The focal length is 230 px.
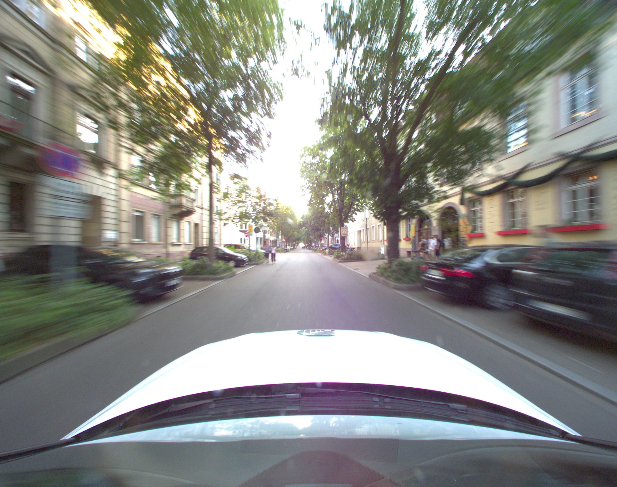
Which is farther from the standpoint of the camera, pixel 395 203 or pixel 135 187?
pixel 135 187

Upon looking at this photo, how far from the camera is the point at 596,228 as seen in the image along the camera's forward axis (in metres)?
7.50

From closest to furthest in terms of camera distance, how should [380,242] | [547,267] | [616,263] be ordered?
[616,263]
[547,267]
[380,242]

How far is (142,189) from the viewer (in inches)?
579

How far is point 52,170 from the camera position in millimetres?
3870

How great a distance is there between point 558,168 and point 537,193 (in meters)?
1.31

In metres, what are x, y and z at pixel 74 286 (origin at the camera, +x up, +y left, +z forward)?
(-0.83, 4.51, 4.36)

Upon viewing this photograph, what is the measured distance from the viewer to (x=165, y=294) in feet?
20.1

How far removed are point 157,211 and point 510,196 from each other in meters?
20.9

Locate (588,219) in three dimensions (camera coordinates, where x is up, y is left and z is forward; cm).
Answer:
(81, -982, 823)

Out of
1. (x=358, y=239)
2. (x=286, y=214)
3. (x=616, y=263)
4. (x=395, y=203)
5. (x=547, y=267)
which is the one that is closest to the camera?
(x=616, y=263)

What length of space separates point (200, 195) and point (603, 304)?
25.5 m

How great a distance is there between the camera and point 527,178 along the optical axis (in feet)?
32.5

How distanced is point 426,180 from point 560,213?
548 centimetres

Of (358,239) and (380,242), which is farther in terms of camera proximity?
(358,239)

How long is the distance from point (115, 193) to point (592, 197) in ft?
67.5

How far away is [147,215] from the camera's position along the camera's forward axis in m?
15.1

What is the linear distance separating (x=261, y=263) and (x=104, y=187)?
11.1 metres

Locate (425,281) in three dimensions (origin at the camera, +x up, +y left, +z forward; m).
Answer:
(-1.00, -2.90, 5.97)

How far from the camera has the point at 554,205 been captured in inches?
351

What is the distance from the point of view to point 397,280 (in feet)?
27.4

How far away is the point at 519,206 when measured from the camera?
1053 centimetres

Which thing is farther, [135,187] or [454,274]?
[135,187]
